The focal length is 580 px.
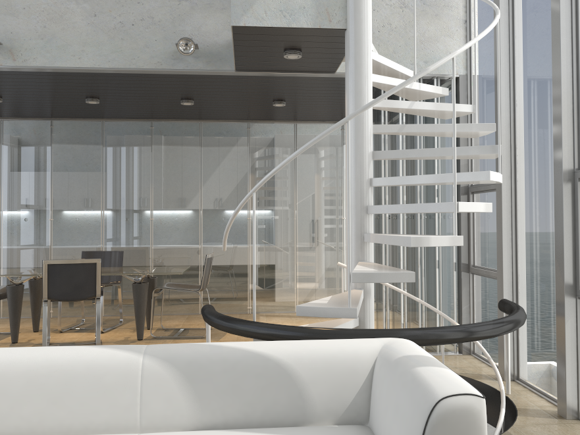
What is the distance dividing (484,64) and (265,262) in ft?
13.6

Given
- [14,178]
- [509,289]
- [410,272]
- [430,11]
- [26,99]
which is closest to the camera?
[410,272]

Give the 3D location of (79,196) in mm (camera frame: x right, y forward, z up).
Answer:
(-2869, 8021, 288)

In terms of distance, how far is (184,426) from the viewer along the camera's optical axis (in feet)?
8.53

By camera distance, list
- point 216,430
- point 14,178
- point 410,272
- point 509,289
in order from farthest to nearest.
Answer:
point 14,178 → point 509,289 → point 410,272 → point 216,430

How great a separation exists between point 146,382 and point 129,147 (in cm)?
593

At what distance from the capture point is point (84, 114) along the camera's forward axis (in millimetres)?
7691

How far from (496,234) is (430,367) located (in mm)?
2764

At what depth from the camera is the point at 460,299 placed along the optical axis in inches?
221

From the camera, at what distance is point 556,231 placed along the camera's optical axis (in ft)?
12.6

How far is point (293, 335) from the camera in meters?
3.25

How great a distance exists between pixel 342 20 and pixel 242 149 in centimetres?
408

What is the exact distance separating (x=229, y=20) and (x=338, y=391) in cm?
390

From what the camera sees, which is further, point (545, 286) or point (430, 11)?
point (430, 11)

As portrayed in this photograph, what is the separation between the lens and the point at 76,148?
26.3 ft

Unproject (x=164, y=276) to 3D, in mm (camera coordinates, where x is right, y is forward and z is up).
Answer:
(-1726, 8084, -804)

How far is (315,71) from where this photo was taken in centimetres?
545

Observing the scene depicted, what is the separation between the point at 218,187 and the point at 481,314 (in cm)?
413

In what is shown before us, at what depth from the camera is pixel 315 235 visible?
27.1ft

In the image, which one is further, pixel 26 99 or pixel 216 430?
pixel 26 99

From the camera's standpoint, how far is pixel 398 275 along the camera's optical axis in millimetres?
3292

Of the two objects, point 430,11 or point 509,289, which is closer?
point 509,289

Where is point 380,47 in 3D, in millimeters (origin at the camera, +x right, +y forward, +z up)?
(870, 5537, 1625)
